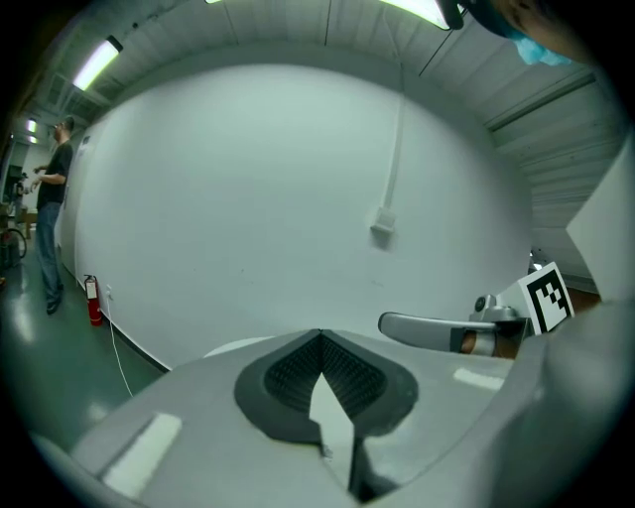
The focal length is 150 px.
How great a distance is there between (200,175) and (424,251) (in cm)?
112.5

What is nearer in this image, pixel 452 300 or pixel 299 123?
pixel 299 123

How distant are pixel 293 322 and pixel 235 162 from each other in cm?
75.8

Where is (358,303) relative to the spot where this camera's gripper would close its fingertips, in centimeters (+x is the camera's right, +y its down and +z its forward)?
(16.7, 16.0, 51.4)

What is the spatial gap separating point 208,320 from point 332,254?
66.4 centimetres

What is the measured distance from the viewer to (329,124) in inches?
22.34

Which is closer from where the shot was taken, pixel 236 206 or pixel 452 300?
pixel 236 206

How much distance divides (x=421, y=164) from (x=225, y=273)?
1065 millimetres

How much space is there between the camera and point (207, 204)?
0.562 m

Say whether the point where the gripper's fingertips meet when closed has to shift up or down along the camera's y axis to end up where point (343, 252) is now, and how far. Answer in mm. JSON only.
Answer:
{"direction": "up", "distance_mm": 60}

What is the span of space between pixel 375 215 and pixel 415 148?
459mm

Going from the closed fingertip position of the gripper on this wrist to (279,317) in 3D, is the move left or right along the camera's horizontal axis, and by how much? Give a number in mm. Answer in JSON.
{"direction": "left", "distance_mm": 177}

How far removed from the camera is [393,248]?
622 millimetres

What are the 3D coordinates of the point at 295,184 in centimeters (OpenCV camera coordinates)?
(-9.6, -28.9, 57.8)

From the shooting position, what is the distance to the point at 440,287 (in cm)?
65.4

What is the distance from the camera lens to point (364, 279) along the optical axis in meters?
0.619

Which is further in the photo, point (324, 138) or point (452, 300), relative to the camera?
point (452, 300)

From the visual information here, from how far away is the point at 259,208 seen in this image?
1.893ft

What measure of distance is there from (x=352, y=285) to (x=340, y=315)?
0.142 meters

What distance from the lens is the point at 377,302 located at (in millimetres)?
631

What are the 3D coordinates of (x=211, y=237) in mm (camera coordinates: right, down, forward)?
(-465, -73, 572)

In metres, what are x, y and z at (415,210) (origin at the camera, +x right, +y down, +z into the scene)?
(0.453, -0.204, 0.618)

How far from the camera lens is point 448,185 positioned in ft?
2.041

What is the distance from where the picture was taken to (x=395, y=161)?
0.592 metres

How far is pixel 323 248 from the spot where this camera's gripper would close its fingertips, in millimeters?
497
